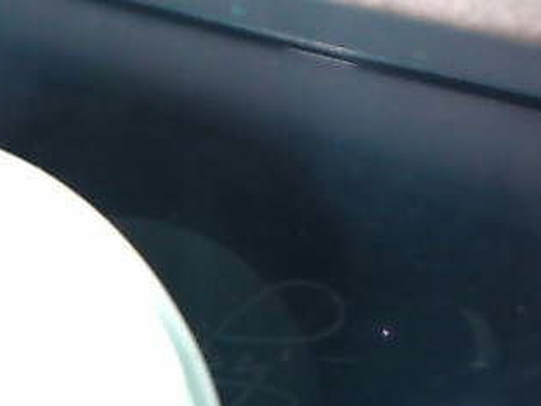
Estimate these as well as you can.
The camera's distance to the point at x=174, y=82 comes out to 6.8 in.
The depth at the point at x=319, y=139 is 6.5 in.
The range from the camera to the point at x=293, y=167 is 6.5 in.
